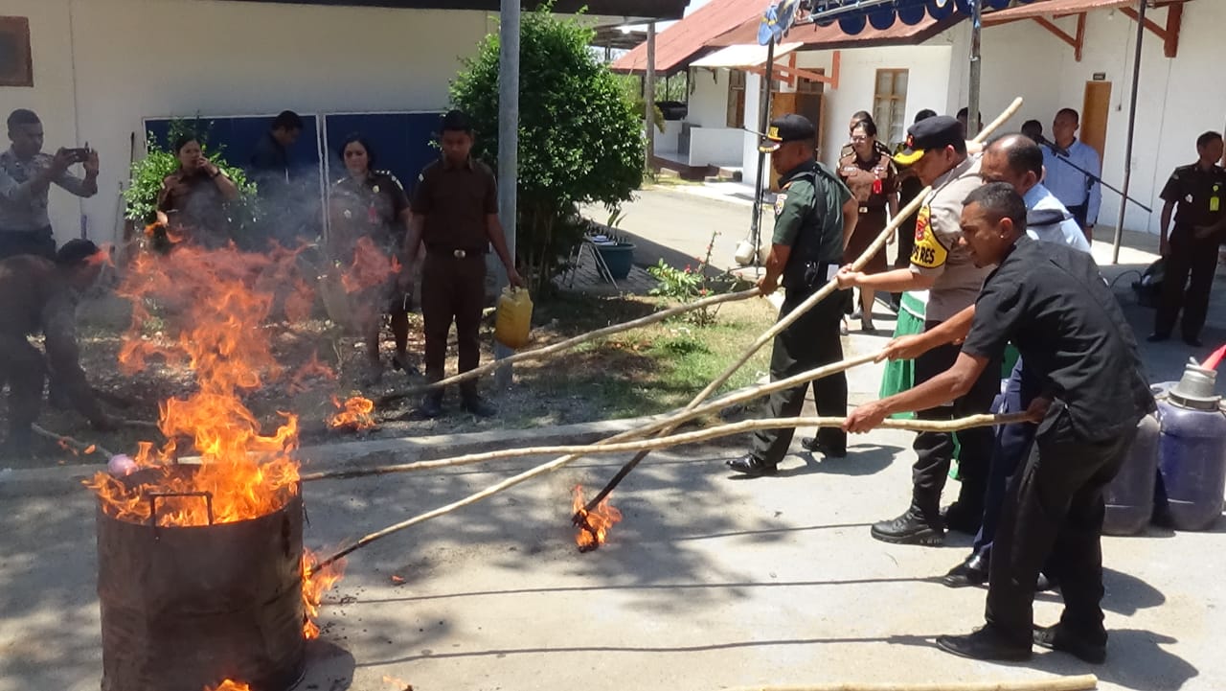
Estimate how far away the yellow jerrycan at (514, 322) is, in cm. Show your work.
Edges: (516, 287), (509, 347)
Real span ≈ 38.5 cm
Apparent span = √((516 - 509)² + (347 - 287)²) = 60 px
Focal length ≈ 1080 px
Depth = focal length · real span / apparent span = 1080 · 38.5 / 60 = 693.0 cm
